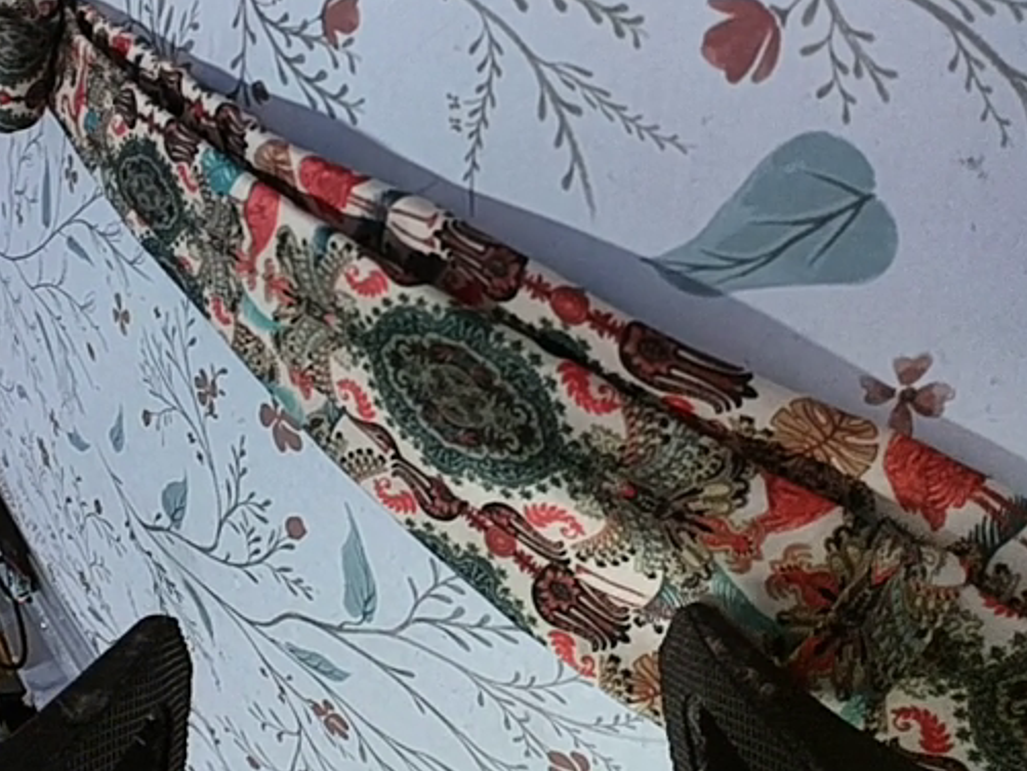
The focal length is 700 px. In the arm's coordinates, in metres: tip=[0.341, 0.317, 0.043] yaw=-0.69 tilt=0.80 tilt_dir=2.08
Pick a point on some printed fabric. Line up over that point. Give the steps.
Printed fabric: at (605, 476)
Going straight down, the gripper lands at: (519, 580)
Error right in the picture: about 0.016 m
Error up in the picture: about 0.025 m
Picture right, in the arm's axes = (cos(yaw), sin(yaw)) = (cos(-0.69), sin(-0.69)) = (0.771, -0.637)
Picture up, in the arm's axes = (-sin(yaw), cos(yaw)) = (0.637, 0.771)
Move = error right * picture right + error up * picture up = 0.016 * (0.771, -0.637) + 0.025 * (0.637, 0.771) = (0.028, 0.009) m
Target = tip + move = (0.341, 0.317) + (0.028, 0.009) = (0.369, 0.326) m
Distance to move = sqrt(0.028^2 + 0.009^2) = 0.029 m
Lined up already (within 0.02 m)? 0.029 >= 0.02, so no
